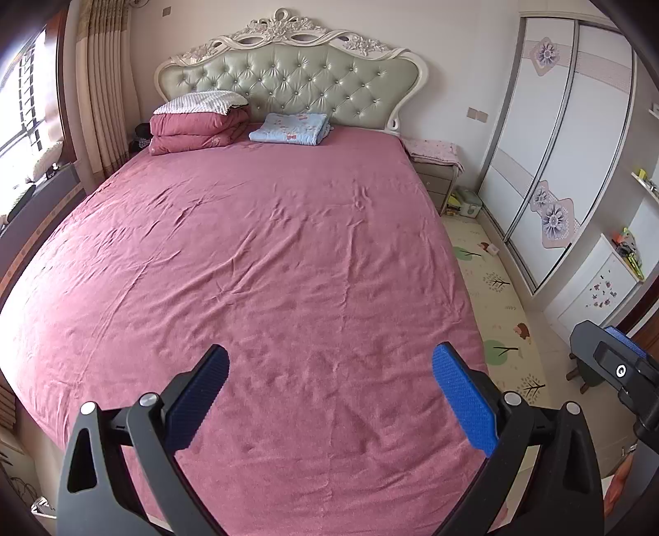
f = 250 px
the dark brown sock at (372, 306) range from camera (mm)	Not in frame
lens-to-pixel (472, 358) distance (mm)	529
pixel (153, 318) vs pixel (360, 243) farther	pixel (360, 243)
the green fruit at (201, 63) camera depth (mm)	Green fruit not visible
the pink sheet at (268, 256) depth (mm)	695
